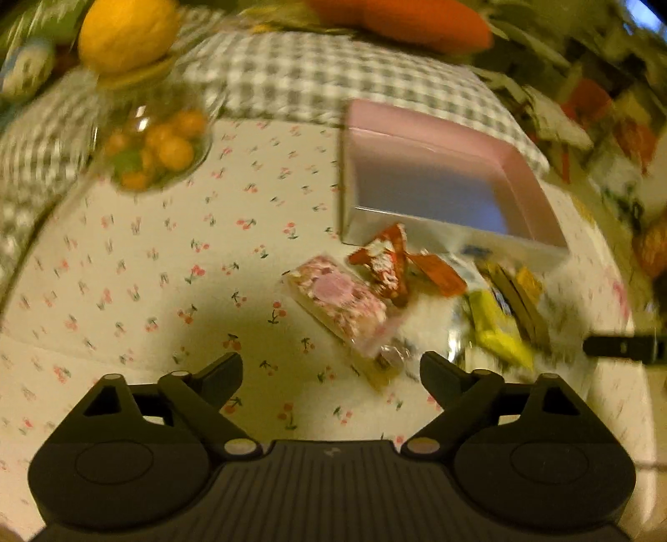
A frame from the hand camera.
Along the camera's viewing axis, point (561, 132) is 87.4 centimeters out.
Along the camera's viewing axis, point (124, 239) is 24.5 centimeters out.
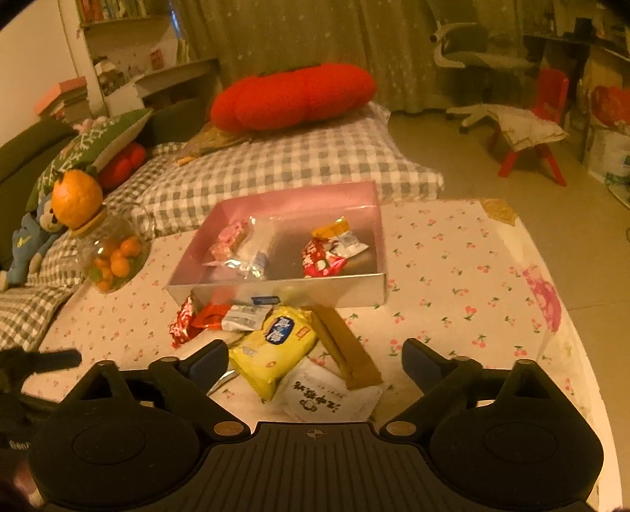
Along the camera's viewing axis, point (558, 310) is 23.3 centimeters out.
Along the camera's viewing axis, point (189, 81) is 168.6 centimeters out.
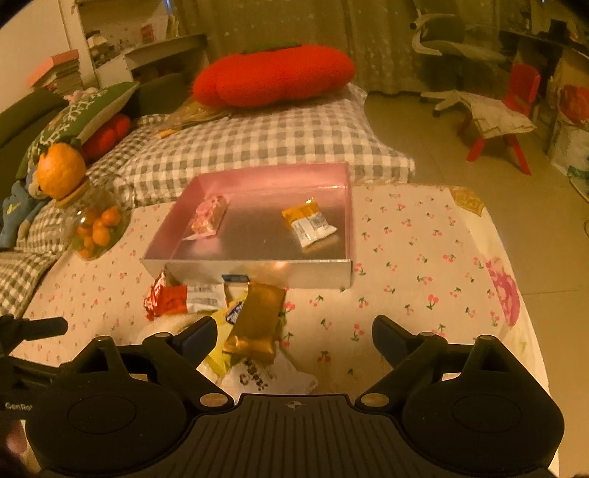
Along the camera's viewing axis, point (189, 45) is 140.5 centimeters out.
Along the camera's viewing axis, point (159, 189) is 46.8 centimeters out.
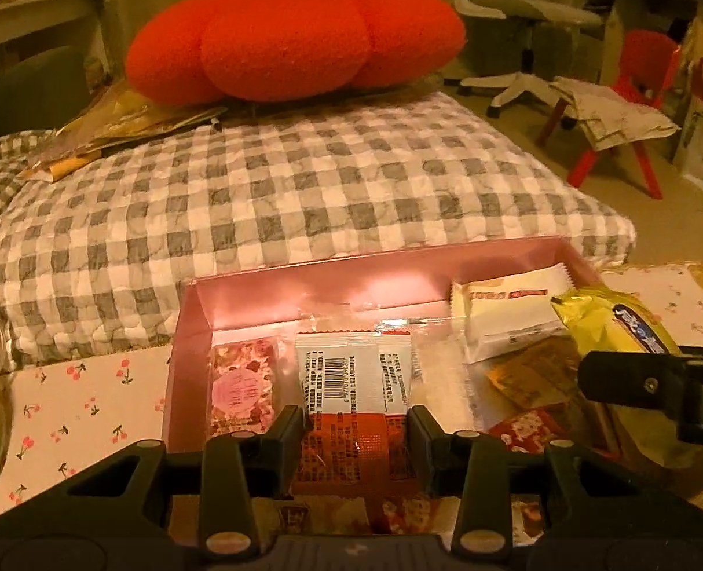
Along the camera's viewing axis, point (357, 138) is 33.5 centimeters out.
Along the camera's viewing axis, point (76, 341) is 26.1 centimeters out.
